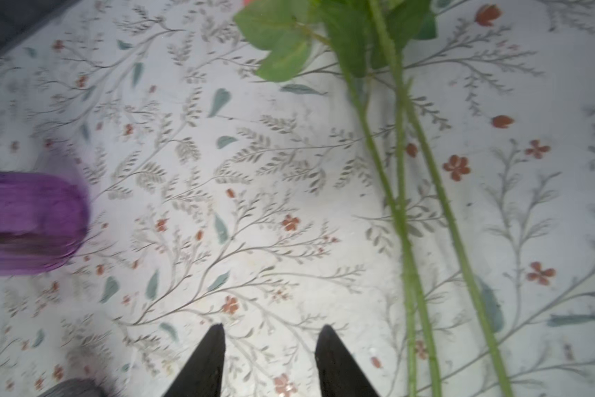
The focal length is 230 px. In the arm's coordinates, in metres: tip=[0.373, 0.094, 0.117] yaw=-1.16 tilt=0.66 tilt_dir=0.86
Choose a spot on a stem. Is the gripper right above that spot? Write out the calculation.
Stem: pixel (403, 101)
Where the gripper would land: (309, 285)
Error right in the picture: about 0.076 m
Error up in the picture: about 0.134 m
Picture right, in the arm's axes = (cos(yaw), sin(yaw)) = (cos(-1.16), sin(-1.16)) = (0.399, -0.917)
Picture up, in the arm's axes = (-sin(yaw), cos(yaw)) = (0.917, 0.399)
Move = error right * picture right + error up * picture up = 0.076 * (0.399, -0.917) + 0.134 * (0.917, 0.399) = (0.153, -0.016) m
Target = tip + move = (0.373, 0.094) + (0.153, -0.016) = (0.526, 0.078) m
Length of the move = sqrt(0.153^2 + (-0.016)^2) = 0.154 m
Lined up (within 0.02 m)? 0.154 >= 0.02, so no
